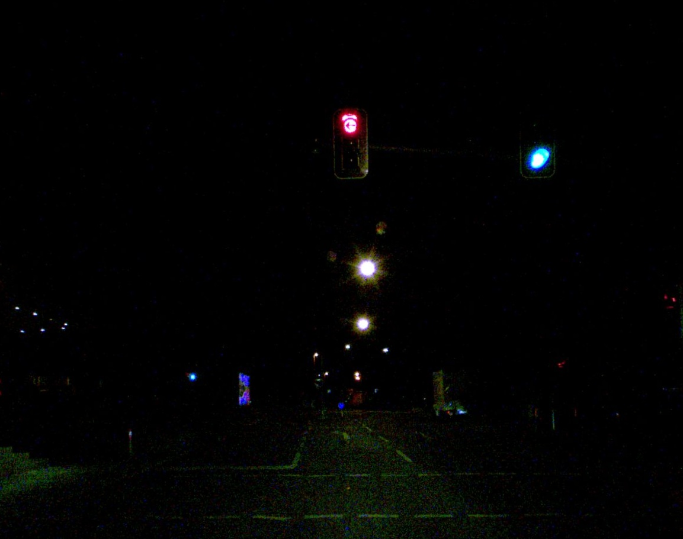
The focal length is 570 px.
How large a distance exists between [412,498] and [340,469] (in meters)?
3.53

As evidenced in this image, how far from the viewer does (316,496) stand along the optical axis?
8.31 m

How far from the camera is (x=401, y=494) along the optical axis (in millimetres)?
8400

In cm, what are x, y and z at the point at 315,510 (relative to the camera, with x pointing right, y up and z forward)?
(-35, -318, 735)

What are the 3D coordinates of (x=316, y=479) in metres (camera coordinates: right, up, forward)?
(-0.47, -3.82, 10.22)

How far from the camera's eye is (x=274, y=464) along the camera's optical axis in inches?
501

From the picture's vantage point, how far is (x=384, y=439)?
63.7 ft

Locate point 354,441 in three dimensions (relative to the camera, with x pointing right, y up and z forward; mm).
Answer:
(471, -5649, 18676)

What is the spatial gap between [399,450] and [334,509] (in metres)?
8.73

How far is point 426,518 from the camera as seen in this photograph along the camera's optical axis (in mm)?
6746

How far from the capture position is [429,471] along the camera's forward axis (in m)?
11.1

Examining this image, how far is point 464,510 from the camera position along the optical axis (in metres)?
7.09

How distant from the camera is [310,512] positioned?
722 centimetres

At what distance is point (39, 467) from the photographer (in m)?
11.5
